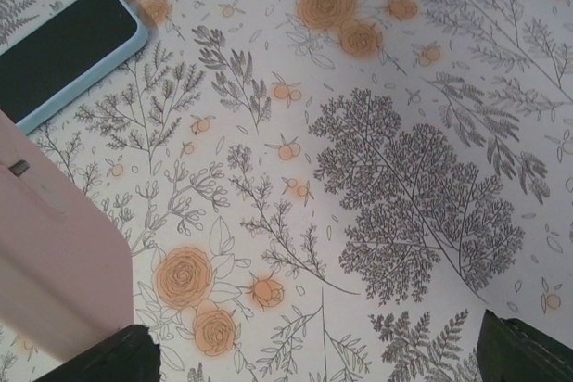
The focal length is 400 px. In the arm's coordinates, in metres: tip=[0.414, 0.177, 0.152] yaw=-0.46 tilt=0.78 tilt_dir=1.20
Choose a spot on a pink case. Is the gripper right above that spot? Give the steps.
Pink case: at (28, 250)
Going straight down, the gripper lands at: (350, 342)
Error right in the picture ≈ -0.056 m
Error up in the picture ≈ 0.017 m
Picture right, in the arm's axes = (cos(yaw), sin(yaw)) = (cos(-0.46), sin(-0.46)) = (0.896, -0.444)
Picture up, in the arm's axes = (-sin(yaw), cos(yaw)) = (0.444, 0.896)
Move = error right * picture right + error up * picture up = -0.056 * (0.896, -0.444) + 0.017 * (0.444, 0.896) = (-0.043, 0.040) m
Target = tip + move = (0.414, 0.177) + (-0.043, 0.040) = (0.371, 0.217) m
Length of the move = sqrt((-0.043)^2 + 0.040^2) = 0.059 m
Lined up (within 0.02 m)? 0.059 >= 0.02, so no
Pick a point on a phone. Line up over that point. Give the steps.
Phone: at (74, 49)
Going straight down, the gripper lands at: (350, 342)
Error right in the picture ≈ -0.209 m
Error up in the picture ≈ 0.214 m
Picture right, in the arm's axes = (cos(yaw), sin(yaw)) = (cos(-0.46), sin(-0.46)) = (0.896, -0.444)
Picture up, in the arm's axes = (-sin(yaw), cos(yaw)) = (0.444, 0.896)
Move = error right * picture right + error up * picture up = -0.209 * (0.896, -0.444) + 0.214 * (0.444, 0.896) = (-0.092, 0.285) m
Target = tip + move = (0.414, 0.177) + (-0.092, 0.285) = (0.322, 0.462) m
Length of the move = sqrt((-0.092)^2 + 0.285^2) = 0.299 m
Already lined up (within 0.02 m)? 0.299 >= 0.02, so no
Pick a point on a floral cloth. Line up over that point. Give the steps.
Floral cloth: at (377, 156)
Going straight down, the gripper lands at: (350, 342)
Error right in the picture ≈ 0.021 m
Error up in the picture ≈ 0.114 m
Picture right, in the arm's axes = (cos(yaw), sin(yaw)) = (cos(-0.46), sin(-0.46)) = (0.896, -0.444)
Picture up, in the arm's axes = (-sin(yaw), cos(yaw)) = (0.444, 0.896)
Move = error right * picture right + error up * picture up = 0.021 * (0.896, -0.444) + 0.114 * (0.444, 0.896) = (0.069, 0.093) m
Target = tip + move = (0.414, 0.177) + (0.069, 0.093) = (0.483, 0.270) m
Length of the move = sqrt(0.069^2 + 0.093^2) = 0.116 m
Already lined up (within 0.02 m)? 0.116 >= 0.02, so no
